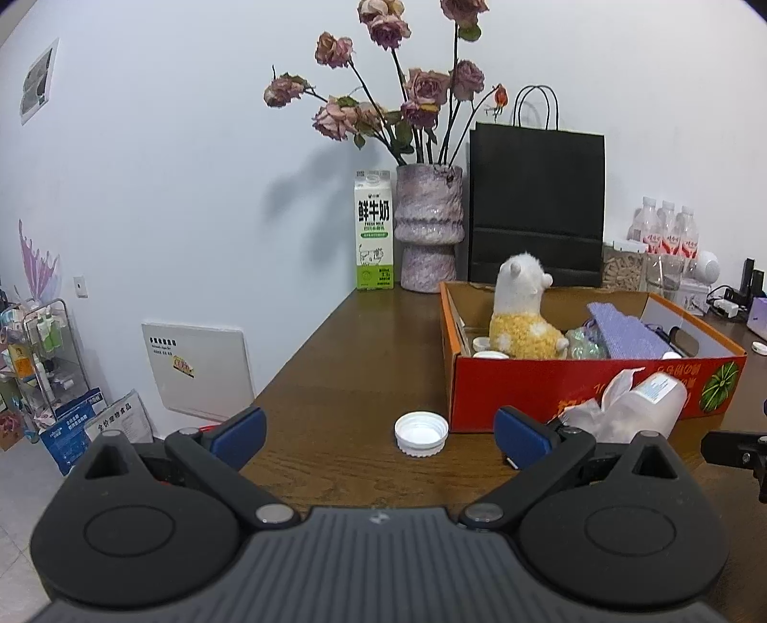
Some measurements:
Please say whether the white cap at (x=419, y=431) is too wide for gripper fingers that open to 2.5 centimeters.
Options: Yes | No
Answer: Yes
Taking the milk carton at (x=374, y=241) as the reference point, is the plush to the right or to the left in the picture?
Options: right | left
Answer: right
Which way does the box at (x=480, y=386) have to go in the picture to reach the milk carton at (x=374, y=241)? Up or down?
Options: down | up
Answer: up
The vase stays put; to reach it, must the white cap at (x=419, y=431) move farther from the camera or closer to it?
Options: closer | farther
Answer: farther
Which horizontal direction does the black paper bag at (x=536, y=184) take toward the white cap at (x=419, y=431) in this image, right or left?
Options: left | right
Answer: left
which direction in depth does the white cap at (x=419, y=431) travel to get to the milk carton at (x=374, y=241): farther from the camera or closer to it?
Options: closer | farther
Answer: farther
